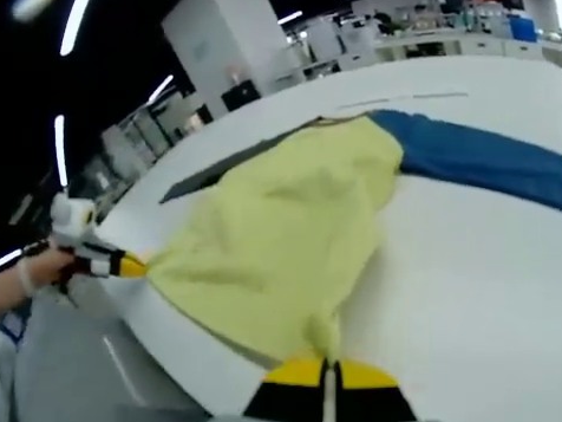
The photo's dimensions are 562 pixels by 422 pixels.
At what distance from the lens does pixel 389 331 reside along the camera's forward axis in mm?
134

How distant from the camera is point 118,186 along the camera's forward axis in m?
4.83

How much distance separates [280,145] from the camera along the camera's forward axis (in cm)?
45.6

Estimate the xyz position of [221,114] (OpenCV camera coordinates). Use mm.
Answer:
(-790, -1233, 2944)

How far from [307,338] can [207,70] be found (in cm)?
317.7

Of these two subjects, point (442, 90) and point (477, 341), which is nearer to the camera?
point (477, 341)

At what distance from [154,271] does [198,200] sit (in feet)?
0.56

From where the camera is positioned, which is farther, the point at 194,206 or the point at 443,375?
the point at 194,206

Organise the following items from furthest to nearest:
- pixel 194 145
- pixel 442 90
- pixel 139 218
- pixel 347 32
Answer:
pixel 347 32 > pixel 194 145 > pixel 139 218 > pixel 442 90

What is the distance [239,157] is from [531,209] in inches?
21.18

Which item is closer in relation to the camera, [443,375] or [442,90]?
[443,375]

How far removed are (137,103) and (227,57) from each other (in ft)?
13.21

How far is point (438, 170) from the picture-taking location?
0.713 feet

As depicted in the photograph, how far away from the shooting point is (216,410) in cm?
14.3

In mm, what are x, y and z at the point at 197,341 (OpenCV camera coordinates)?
(-86, 121, 209)

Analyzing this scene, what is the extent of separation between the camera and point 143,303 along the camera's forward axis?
1.033ft

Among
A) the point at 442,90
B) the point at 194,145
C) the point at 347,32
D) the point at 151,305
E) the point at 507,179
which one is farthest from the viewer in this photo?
the point at 347,32

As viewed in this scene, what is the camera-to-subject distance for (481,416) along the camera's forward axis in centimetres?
6.2

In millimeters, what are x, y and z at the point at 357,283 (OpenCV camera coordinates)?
(56, 54, 174)

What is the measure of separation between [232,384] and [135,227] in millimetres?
633

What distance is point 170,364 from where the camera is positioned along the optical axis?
20.1 centimetres

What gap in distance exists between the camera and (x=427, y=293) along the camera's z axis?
138 millimetres

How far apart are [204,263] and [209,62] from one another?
298.2cm
